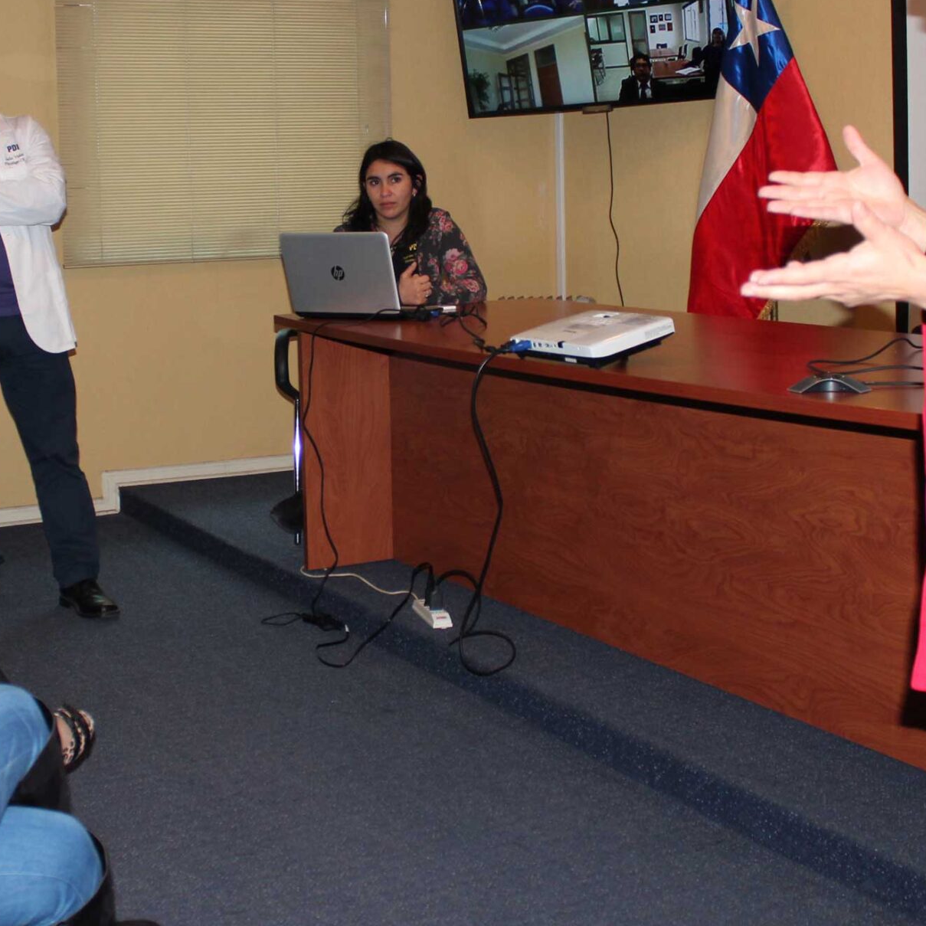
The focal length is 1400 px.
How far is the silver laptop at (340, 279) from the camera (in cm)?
383.6
